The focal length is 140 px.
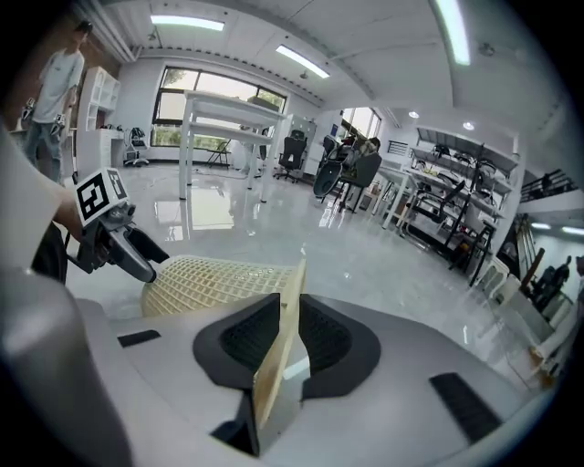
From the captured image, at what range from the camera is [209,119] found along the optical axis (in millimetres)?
2790

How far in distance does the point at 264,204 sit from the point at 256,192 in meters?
0.41

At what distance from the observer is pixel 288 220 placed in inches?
41.03

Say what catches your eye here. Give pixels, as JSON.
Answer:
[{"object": "person", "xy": [55, 82]}]

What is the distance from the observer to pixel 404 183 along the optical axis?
1.33 meters

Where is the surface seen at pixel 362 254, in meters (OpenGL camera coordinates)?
(0.483, -0.167, -0.840)

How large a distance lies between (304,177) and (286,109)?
229.2 centimetres

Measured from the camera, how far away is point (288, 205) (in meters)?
1.42

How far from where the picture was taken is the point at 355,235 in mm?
1113

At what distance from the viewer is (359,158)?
135.8 centimetres

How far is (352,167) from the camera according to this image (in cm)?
143.9

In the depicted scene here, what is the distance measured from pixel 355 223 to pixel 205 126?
168.7 centimetres

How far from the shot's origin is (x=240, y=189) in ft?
5.11

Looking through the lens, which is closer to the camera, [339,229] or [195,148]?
[339,229]

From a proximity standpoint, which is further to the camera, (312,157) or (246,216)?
(312,157)

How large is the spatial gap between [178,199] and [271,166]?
0.82 m

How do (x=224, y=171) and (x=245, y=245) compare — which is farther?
(x=224, y=171)

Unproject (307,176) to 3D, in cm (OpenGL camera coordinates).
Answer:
(60.0, 183.2, -460.4)
